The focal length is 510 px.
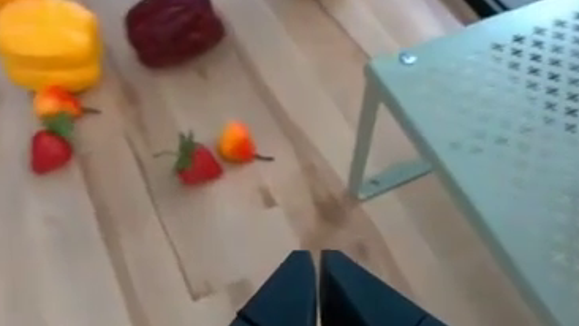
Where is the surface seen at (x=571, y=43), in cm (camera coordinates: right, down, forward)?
(16.7, -7.0, 31.1)

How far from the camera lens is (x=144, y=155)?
0.421 meters

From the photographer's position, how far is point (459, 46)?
1.012ft

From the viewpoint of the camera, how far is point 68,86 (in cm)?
43.2

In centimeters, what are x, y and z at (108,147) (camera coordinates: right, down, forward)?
(-14.9, -1.2, 42.3)

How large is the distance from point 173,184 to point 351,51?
21.0cm

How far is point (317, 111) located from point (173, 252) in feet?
0.565

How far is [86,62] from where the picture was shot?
0.428 meters

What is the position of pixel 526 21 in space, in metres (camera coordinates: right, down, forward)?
(0.144, -0.086, 0.321)

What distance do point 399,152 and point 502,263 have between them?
19.6cm

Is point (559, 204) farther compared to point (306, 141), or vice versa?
point (306, 141)

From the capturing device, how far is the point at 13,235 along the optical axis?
1.242 ft

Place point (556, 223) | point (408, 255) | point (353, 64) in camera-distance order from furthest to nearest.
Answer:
point (353, 64), point (408, 255), point (556, 223)

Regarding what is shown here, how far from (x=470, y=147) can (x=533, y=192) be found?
1.47 inches

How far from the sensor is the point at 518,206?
0.823 ft

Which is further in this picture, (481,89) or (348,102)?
(348,102)

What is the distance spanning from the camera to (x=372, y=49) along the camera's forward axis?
49.4 centimetres

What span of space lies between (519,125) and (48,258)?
325 millimetres

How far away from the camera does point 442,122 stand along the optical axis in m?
0.277

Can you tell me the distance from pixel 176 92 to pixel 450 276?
27.3 cm

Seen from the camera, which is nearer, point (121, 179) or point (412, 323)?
point (412, 323)

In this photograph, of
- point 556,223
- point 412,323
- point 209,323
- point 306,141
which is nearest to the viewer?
point 412,323

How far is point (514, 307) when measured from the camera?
361 mm
